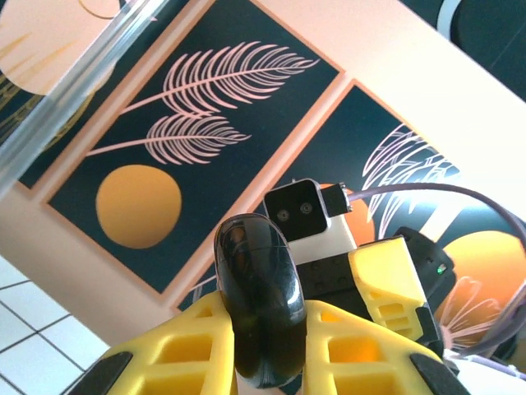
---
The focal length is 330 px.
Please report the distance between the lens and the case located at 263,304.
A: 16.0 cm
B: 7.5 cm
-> B
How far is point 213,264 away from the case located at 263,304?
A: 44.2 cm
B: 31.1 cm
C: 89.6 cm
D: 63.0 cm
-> D
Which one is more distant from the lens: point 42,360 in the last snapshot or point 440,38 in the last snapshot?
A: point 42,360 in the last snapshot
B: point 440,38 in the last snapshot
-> B
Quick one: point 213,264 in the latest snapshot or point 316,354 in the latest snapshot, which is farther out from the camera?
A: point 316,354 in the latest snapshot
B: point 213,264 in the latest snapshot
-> B
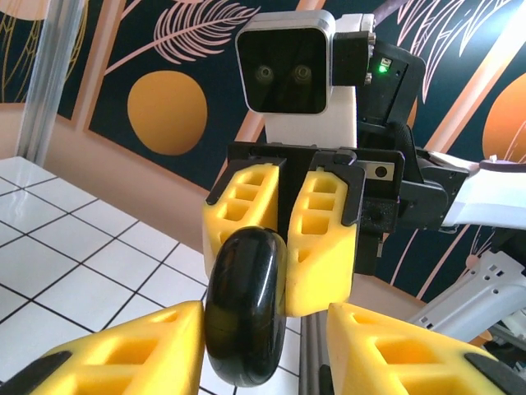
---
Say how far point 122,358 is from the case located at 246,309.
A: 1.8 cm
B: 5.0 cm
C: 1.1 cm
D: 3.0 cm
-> D
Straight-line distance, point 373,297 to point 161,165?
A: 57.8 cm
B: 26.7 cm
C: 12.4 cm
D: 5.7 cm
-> A
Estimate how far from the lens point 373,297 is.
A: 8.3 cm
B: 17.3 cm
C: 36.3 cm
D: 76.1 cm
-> D
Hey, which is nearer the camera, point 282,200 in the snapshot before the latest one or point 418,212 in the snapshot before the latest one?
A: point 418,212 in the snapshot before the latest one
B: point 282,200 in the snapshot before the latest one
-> B
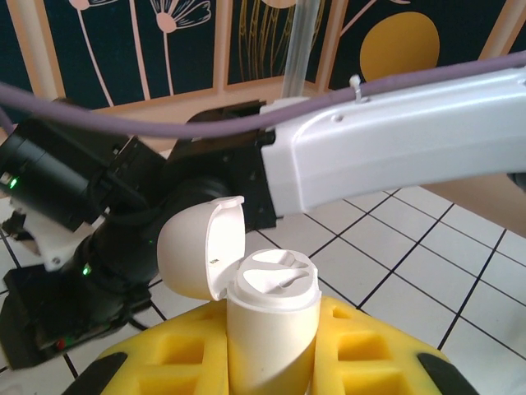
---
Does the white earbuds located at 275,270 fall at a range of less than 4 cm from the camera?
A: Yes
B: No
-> B
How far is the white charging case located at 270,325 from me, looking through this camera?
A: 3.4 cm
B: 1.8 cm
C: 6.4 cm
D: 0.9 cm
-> C
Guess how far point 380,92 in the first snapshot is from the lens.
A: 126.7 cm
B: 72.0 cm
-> B
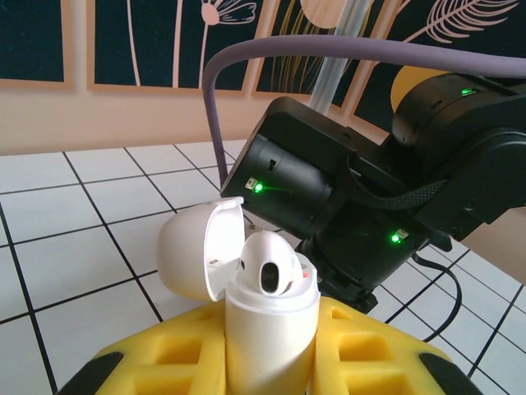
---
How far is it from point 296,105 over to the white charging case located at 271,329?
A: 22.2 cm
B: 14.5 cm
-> B
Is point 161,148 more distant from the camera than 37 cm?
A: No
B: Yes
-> B
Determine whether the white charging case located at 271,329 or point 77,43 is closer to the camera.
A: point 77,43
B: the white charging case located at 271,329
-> B
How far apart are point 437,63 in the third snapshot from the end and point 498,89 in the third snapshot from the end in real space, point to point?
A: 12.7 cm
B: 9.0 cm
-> A
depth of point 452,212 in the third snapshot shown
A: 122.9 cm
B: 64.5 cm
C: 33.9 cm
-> B
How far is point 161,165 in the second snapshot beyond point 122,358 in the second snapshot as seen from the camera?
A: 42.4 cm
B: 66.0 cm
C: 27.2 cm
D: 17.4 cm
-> B
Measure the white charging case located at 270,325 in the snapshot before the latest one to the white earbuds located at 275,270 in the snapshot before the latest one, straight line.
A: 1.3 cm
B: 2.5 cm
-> A
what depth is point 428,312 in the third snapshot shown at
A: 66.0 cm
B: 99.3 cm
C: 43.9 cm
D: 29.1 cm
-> C
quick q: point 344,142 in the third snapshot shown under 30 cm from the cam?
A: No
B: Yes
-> B
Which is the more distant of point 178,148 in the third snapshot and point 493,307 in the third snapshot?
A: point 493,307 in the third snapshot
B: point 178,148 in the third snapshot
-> A
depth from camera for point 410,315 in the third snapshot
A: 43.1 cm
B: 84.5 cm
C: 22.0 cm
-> A
